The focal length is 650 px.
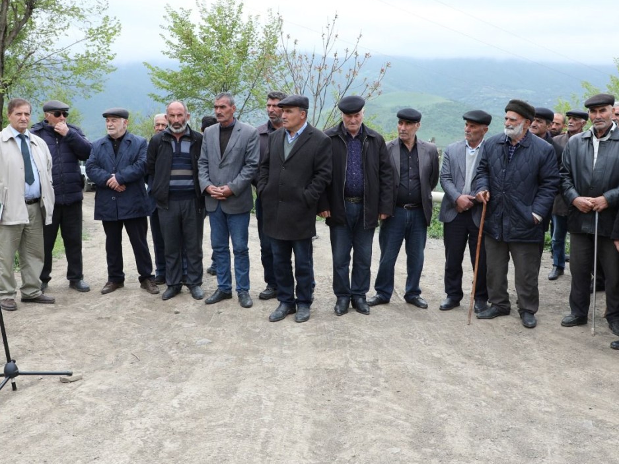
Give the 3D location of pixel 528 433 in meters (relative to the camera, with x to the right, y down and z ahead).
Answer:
(1.37, 1.27, 4.09)

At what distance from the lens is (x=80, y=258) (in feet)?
25.5

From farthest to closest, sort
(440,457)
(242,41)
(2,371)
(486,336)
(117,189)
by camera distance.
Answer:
(242,41) → (117,189) → (486,336) → (2,371) → (440,457)

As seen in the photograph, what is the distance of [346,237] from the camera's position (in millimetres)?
6725

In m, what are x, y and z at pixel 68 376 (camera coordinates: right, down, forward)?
(-1.81, 1.09, 5.04)

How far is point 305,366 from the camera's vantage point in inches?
207

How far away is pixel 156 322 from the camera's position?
21.4ft

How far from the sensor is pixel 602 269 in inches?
268

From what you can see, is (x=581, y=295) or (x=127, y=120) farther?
(x=127, y=120)

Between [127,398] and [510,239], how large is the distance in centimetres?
387

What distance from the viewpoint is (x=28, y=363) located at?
17.5 ft

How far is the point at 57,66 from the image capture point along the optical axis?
2896 centimetres

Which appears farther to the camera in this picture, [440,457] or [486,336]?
[486,336]

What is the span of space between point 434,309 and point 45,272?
14.7 feet

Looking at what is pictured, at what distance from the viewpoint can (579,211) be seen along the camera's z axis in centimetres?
632

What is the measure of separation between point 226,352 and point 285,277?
129cm

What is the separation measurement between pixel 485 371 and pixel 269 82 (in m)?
18.5

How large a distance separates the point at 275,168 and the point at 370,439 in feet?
10.6

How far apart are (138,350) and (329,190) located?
2.38 meters

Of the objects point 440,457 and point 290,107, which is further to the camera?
point 290,107

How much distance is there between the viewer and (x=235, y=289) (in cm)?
781

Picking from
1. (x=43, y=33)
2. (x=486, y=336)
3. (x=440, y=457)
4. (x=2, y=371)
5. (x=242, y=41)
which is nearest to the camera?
(x=440, y=457)

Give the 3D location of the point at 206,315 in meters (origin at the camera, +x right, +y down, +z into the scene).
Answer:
(-1.04, 0.85, 6.72)
